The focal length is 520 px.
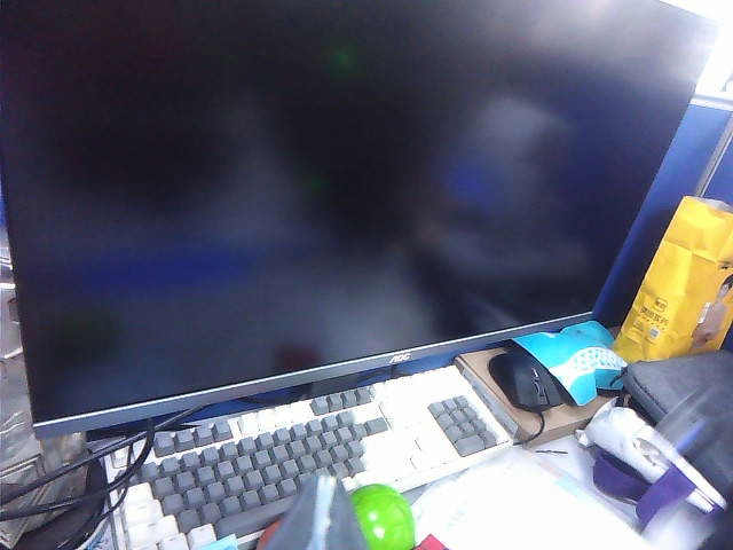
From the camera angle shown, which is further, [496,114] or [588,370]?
[588,370]

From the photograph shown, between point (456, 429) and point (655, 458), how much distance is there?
0.239m

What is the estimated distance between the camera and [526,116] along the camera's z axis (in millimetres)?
434

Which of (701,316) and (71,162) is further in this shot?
(701,316)

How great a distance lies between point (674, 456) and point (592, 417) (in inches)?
4.64

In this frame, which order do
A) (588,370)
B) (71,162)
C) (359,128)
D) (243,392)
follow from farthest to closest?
1. (588,370)
2. (243,392)
3. (359,128)
4. (71,162)

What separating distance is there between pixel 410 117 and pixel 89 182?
21.1 cm

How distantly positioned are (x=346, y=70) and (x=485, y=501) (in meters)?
0.485

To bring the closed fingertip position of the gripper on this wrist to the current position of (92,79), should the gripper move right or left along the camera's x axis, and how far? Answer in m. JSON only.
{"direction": "left", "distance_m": 0.134}

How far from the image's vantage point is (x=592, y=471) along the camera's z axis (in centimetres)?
67.6

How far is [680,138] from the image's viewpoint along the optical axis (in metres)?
0.800

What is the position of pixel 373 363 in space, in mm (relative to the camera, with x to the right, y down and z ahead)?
(-2, 84, 499)

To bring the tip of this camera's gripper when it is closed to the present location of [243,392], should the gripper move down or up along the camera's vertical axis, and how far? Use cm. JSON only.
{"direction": "down", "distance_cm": 5.8}

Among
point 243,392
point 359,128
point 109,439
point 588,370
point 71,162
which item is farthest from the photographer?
point 588,370

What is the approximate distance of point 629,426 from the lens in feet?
2.203

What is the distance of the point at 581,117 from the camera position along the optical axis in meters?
0.472

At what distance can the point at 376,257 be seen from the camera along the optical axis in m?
0.426

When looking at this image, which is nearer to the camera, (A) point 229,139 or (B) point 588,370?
(A) point 229,139

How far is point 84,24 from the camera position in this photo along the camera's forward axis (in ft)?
0.822

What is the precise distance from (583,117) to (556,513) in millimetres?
430

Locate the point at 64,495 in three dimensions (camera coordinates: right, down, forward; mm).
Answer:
(-266, 187, 446)

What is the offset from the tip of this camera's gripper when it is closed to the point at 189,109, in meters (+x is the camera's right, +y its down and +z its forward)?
(-0.095, -0.131, 0.196)

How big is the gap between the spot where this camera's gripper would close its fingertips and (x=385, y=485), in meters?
0.448

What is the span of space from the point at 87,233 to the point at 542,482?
56.4 cm

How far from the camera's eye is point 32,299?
30.3 centimetres

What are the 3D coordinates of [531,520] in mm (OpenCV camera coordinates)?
(172, 270, 578)

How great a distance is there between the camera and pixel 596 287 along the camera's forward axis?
65.1 centimetres
